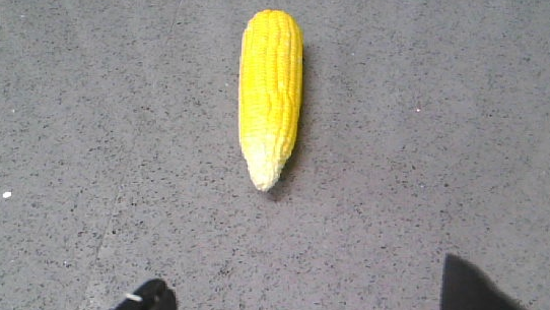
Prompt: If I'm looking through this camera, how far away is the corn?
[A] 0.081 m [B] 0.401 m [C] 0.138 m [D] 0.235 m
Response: [B]

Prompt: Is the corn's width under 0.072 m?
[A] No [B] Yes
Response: [B]

